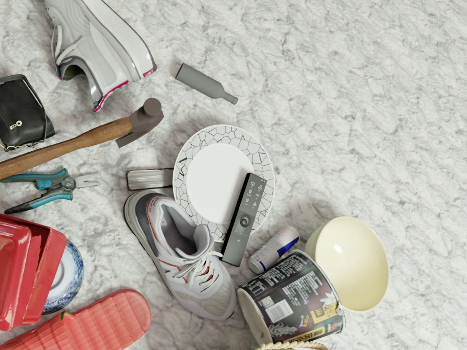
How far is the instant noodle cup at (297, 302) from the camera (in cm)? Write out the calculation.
Edge pixels: (247, 324), (332, 284)
True span across the line of sight ≈ 13.9 cm
Apparent span = √((332 − 247)² + (324 − 284)²) = 94 px
Focal length ≈ 450 px
Distance from the camera = focal length × true span ÷ apparent span = 450 × 13.9 ÷ 94 = 66.5 cm
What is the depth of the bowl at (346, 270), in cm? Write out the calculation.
Edge pixels: (325, 223), (380, 302)
True span across the line of sight ≈ 15.6 cm
Apparent span = √((380 − 325)² + (302 − 223)²) = 96 px
Distance from the camera = focal length × true span ÷ apparent span = 450 × 15.6 ÷ 96 = 73.1 cm
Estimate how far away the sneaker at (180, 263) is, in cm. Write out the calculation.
Edge pixels: (144, 190), (225, 319)
True span across the line of sight ≈ 21.8 cm
Apparent span = √((225 − 144)² + (319 − 190)²) = 152 px
Distance from the camera = focal length × true span ÷ apparent span = 450 × 21.8 ÷ 152 = 64.5 cm
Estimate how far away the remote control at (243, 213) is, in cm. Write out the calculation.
Edge pixels: (257, 176), (228, 263)
True span across the line of sight ≈ 14.8 cm
Apparent span = √((257 − 228)² + (263 − 176)²) = 92 px
Distance from the camera = focal length × true span ÷ apparent span = 450 × 14.8 ÷ 92 = 72.4 cm
